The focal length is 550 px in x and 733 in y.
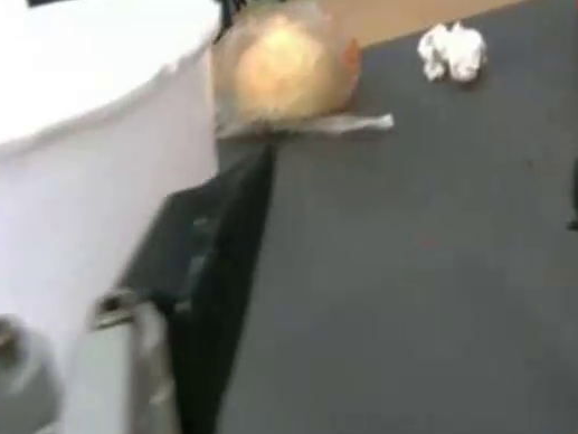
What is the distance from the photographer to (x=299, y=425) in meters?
0.188

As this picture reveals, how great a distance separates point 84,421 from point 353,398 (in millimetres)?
128

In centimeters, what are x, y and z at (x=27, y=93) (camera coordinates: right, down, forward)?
(-15.3, -5.6, 35.0)

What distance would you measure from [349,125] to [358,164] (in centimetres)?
5.0

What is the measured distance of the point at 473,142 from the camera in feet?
1.060

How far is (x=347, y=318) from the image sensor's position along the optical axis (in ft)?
0.735

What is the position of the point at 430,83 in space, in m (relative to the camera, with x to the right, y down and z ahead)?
(0.110, -0.077, 0.404)

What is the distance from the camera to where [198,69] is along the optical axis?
238mm

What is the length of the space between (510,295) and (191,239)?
158 mm

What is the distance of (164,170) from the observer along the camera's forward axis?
220 millimetres

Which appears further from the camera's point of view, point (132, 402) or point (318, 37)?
point (318, 37)

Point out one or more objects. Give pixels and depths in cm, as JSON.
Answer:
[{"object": "small white tissue ball", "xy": [453, 53], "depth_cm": 40.2}, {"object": "beige plastic-wrap ball", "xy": [285, 65], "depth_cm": 38.2}]

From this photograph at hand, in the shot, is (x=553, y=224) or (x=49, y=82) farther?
(x=49, y=82)

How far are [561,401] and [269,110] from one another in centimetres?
25.6

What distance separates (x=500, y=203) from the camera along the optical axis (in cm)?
26.8

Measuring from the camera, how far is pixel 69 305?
20.1cm

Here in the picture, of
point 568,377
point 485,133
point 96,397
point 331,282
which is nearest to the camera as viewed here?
point 96,397

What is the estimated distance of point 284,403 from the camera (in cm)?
19.7
